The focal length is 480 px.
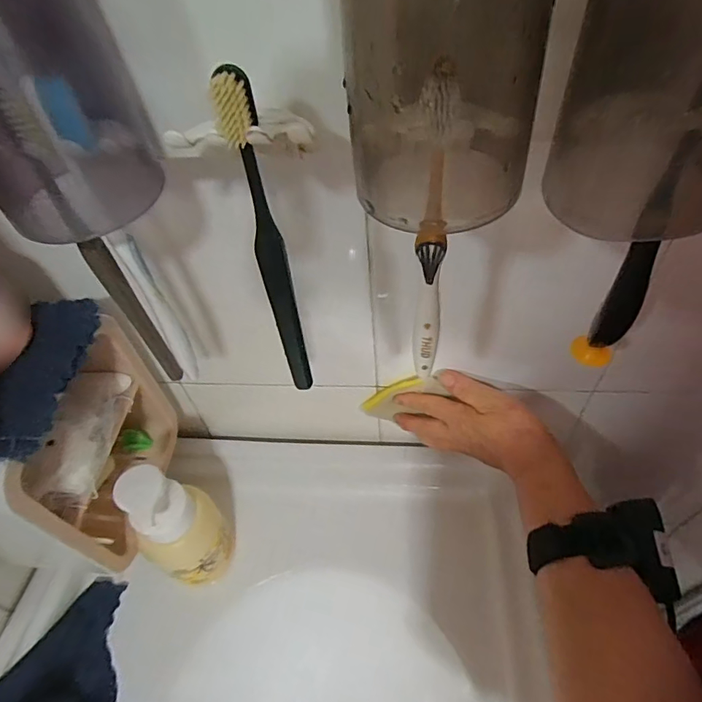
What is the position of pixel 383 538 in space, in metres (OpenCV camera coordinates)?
(0.032, 0.187, 0.477)

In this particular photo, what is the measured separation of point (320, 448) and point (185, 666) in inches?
9.25

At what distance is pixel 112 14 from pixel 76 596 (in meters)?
0.455

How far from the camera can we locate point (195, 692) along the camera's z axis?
431 mm

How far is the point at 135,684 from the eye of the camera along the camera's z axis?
41.9 centimetres

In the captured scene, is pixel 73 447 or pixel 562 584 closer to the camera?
pixel 562 584

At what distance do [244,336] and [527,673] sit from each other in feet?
1.210

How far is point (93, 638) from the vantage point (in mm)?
424

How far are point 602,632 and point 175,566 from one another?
1.058 ft

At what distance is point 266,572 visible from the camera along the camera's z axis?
468 mm

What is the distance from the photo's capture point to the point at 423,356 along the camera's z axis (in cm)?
28.9

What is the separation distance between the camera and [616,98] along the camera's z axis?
0.565 ft

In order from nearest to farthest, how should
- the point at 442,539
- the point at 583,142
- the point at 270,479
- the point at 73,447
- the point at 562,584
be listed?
the point at 583,142
the point at 562,584
the point at 73,447
the point at 442,539
the point at 270,479

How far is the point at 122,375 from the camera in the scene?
419mm

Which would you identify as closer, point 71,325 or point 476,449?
point 71,325

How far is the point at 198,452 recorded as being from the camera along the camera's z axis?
1.765ft

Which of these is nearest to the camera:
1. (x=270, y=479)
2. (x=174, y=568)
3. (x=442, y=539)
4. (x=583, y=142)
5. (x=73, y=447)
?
(x=583, y=142)

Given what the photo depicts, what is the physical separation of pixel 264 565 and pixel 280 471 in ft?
0.311

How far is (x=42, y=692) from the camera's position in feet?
1.244

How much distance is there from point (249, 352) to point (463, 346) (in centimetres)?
19.3

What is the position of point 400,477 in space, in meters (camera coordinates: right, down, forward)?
(0.052, 0.134, 0.505)

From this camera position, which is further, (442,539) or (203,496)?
(442,539)

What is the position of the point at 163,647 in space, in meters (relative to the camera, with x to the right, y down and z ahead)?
(-0.173, 0.273, 0.441)
